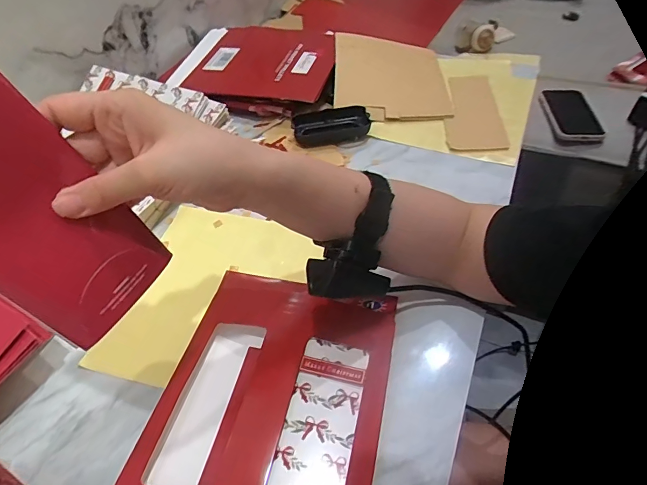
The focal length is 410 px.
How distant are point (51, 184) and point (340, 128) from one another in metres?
0.418

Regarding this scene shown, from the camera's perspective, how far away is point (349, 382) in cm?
36.1

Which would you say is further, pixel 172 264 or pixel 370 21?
pixel 370 21

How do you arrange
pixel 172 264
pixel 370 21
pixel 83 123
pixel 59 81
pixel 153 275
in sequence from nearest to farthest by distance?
pixel 83 123 < pixel 153 275 < pixel 172 264 < pixel 59 81 < pixel 370 21

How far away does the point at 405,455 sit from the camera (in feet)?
1.117

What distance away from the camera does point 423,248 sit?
37.9 cm

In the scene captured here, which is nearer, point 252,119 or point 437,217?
point 437,217

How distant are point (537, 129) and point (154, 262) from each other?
65.4 centimetres

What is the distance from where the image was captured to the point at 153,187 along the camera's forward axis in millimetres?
239

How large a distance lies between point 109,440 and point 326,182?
29.8 cm

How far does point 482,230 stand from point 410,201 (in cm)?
7.0

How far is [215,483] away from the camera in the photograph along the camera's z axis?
1.105 feet

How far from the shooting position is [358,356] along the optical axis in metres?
0.374

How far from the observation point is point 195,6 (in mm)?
761

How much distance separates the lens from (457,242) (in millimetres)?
377

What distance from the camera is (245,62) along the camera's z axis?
2.862ft

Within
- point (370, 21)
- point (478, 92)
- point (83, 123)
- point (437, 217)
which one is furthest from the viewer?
point (370, 21)

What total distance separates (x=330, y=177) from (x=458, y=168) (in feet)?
0.992

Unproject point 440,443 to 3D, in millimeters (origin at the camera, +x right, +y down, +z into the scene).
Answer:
(98, 168, 345)

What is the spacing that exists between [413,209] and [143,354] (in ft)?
1.028

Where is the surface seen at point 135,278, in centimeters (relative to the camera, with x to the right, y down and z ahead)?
(-12.7, 2.5, 28.0)

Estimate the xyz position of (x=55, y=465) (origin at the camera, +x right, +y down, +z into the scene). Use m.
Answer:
(-0.232, 0.194, 0.359)
